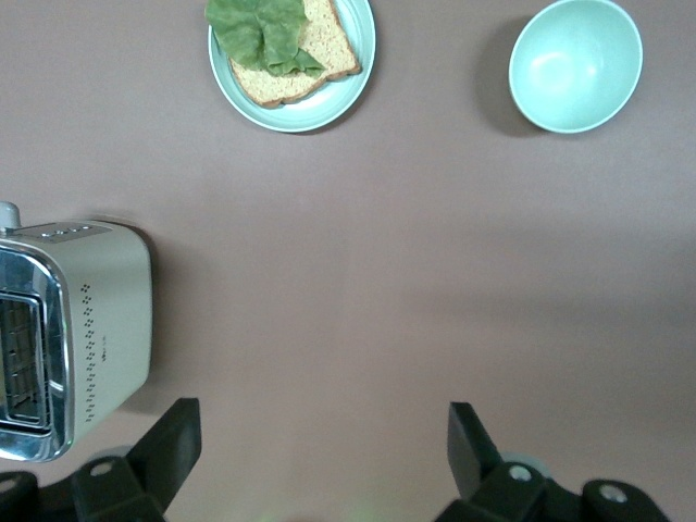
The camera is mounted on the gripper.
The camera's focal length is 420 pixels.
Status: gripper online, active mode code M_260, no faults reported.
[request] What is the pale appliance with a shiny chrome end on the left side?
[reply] A toaster
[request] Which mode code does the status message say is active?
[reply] The active mode code is M_260.
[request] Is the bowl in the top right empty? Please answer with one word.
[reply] Yes
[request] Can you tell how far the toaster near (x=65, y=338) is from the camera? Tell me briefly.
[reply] Close to 43.5 centimetres.
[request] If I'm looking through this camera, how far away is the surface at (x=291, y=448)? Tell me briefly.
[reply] Approximately 62.7 centimetres.
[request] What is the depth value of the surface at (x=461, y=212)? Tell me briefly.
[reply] Approximately 53.8 centimetres.
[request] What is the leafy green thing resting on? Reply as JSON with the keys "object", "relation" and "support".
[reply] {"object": "lettuce leaf", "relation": "on", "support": "slice of bread"}
